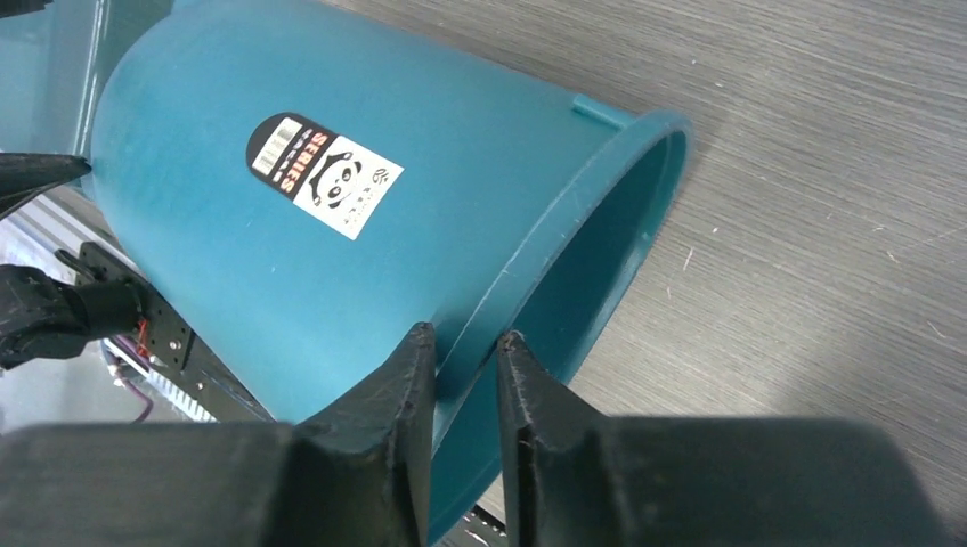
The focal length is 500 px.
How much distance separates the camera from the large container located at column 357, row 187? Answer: Roughly 16.4 centimeters from the viewpoint.
